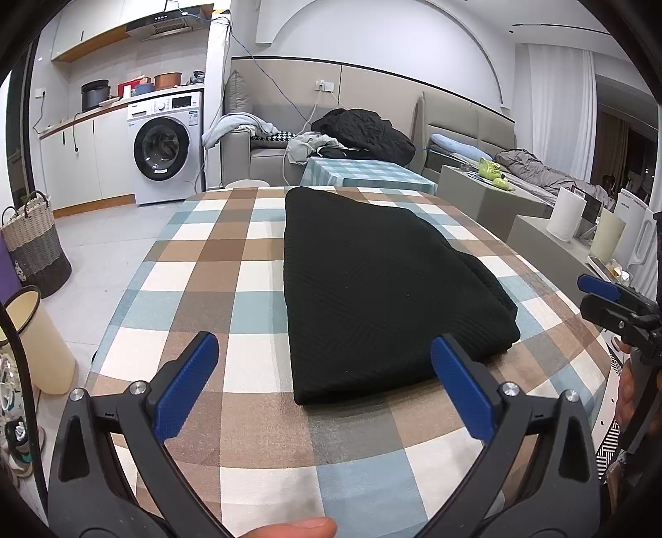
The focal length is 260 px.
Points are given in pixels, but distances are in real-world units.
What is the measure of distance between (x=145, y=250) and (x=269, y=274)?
139.3 centimetres

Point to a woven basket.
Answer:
(35, 244)

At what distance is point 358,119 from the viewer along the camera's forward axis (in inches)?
71.29

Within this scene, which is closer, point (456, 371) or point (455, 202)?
point (456, 371)

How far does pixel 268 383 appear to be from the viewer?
20.9 cm

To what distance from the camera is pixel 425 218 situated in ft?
1.928

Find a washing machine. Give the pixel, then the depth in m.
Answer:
[164,147], 1.684 m

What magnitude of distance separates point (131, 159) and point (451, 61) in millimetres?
3618

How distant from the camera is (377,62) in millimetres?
2030

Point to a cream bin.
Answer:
(37, 339)

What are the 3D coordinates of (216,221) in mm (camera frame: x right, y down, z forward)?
(-218, -84, 478)

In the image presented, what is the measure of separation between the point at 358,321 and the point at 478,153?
2.648m

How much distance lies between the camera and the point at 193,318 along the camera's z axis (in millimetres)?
262

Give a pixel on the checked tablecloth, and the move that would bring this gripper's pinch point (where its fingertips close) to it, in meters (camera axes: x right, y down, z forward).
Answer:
[232, 265], offset (-0.135, -0.031, 0.226)

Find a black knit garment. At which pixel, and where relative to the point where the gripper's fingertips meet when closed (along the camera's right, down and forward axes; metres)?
[372, 290], offset (0.054, -0.004, 0.155)

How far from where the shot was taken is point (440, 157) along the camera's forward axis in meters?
2.277

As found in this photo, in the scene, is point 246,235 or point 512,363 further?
point 246,235

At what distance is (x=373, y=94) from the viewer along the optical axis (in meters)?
2.173

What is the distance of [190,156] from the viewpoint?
174.5cm

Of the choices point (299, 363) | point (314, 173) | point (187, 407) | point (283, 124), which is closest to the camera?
point (187, 407)

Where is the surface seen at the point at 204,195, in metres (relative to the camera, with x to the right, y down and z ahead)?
(-0.315, -0.175, 0.600)

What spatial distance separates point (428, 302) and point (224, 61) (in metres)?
2.220
